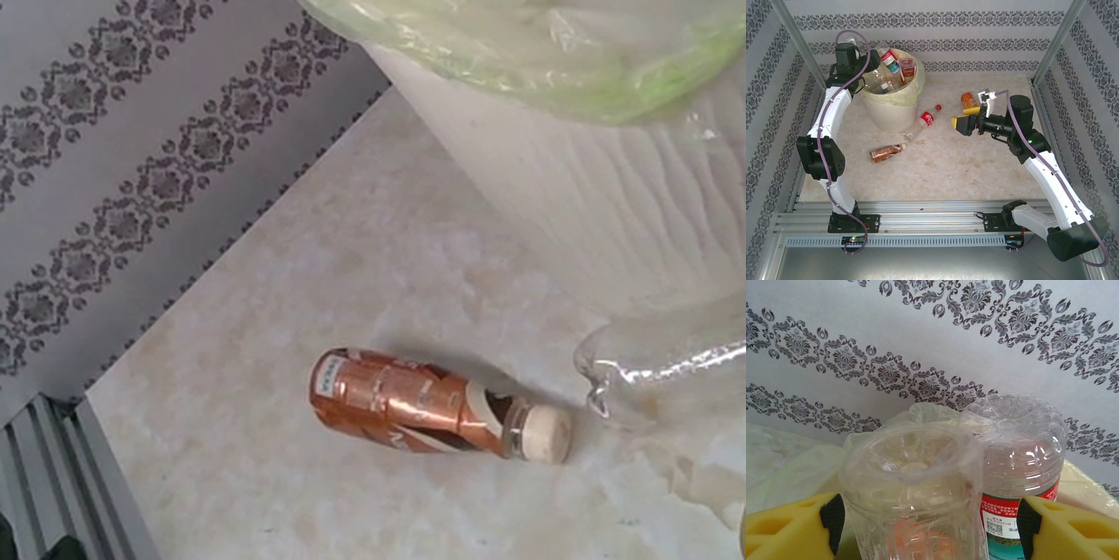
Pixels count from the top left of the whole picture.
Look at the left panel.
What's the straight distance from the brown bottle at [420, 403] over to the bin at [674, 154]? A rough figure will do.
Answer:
about 21 cm
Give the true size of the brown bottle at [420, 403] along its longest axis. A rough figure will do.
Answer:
about 17 cm
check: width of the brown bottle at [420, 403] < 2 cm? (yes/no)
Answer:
no
